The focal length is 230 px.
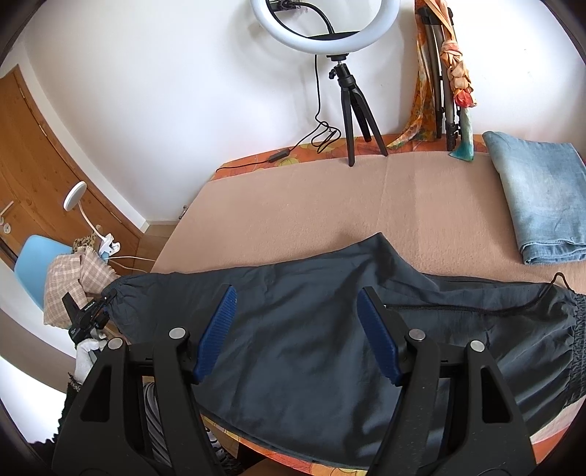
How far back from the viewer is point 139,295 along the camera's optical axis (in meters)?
0.459

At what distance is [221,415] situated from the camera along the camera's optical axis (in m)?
0.226

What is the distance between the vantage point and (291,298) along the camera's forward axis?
1.018 ft

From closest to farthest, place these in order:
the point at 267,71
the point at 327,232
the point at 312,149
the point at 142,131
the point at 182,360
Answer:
the point at 182,360
the point at 327,232
the point at 267,71
the point at 312,149
the point at 142,131

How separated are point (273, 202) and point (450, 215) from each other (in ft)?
1.139

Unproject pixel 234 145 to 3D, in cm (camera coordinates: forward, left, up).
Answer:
(66.1, 18.9, 27.3)

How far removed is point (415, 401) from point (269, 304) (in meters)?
0.291

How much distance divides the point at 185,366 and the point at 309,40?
447 mm

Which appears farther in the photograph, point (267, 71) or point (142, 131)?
point (142, 131)

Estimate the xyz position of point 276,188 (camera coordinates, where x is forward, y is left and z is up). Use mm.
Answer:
(507, 39, 99)

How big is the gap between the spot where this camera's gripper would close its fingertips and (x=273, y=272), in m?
0.227

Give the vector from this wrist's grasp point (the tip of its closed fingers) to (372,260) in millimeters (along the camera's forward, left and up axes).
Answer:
(158, -103, -1)

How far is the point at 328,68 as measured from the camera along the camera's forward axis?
1.278 feet

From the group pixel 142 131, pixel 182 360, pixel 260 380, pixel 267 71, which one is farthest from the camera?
pixel 142 131

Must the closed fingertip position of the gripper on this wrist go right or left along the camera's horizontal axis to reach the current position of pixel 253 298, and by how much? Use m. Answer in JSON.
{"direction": "left", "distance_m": 0.064}

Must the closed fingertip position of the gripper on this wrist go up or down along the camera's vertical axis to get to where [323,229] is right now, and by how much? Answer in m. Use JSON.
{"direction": "up", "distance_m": 0.040}

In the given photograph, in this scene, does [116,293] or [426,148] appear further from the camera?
[116,293]

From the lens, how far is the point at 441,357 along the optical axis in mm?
62

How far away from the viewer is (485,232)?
24.9cm

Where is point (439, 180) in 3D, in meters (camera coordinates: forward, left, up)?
(0.340, -0.262, 0.092)

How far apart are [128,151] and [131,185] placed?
15.34 inches

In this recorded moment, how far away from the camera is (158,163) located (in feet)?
2.838

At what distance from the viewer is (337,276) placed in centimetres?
30.1

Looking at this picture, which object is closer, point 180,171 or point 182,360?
point 182,360

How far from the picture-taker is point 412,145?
423 mm

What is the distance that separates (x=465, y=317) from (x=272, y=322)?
25.5 centimetres

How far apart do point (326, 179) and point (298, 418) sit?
1.387 ft
